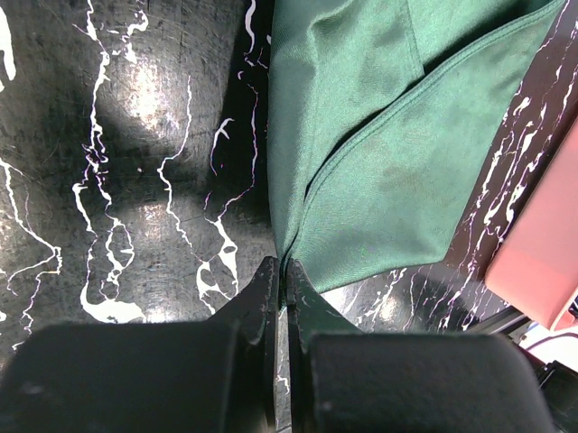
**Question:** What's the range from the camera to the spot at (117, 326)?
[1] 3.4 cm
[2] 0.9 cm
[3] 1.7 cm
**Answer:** [1] 3.4 cm

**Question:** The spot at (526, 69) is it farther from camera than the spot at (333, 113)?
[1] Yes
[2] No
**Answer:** [1] Yes

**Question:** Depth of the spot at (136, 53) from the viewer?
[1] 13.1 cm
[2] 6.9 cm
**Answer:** [1] 13.1 cm

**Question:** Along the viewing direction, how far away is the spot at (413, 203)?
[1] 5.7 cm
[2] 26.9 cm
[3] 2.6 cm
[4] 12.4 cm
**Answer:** [2] 26.9 cm

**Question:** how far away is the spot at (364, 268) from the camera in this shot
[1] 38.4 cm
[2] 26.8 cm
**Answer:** [2] 26.8 cm

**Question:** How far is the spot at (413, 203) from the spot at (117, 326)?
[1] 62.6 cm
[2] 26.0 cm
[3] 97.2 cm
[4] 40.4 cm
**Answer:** [2] 26.0 cm

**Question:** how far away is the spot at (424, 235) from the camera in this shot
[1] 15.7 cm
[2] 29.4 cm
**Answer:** [2] 29.4 cm

